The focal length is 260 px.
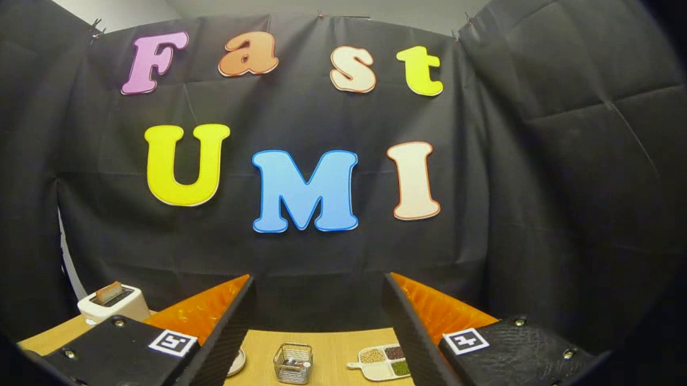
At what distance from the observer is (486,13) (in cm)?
68.7

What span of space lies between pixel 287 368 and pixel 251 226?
46.9 cm

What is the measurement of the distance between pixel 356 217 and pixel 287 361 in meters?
0.51

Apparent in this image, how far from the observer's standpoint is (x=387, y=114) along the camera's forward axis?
82.5 centimetres

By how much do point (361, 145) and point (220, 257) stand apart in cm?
59.1

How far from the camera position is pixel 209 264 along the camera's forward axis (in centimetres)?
70.1

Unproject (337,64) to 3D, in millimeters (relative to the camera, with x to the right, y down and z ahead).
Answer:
(-15, -509, 807)

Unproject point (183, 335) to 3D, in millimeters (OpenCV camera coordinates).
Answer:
(-56, 62, 69)

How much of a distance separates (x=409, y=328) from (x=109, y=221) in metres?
0.99

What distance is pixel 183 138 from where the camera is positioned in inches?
27.80

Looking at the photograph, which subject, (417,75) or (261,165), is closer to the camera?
(261,165)

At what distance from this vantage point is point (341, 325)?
0.77 metres

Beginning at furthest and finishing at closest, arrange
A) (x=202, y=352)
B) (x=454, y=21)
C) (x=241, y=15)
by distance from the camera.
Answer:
1. (x=454, y=21)
2. (x=241, y=15)
3. (x=202, y=352)

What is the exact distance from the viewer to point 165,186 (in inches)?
26.95

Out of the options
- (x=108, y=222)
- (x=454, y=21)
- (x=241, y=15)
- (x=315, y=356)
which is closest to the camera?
(x=315, y=356)

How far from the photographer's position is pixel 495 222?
80.3 cm

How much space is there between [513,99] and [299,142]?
0.73 meters

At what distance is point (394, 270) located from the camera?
2.620ft

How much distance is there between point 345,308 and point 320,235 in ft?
0.96

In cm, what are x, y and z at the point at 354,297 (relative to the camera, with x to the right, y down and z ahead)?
(4.1, 38.3, 77.6)

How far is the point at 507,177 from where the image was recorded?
2.479ft

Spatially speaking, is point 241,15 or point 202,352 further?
point 241,15
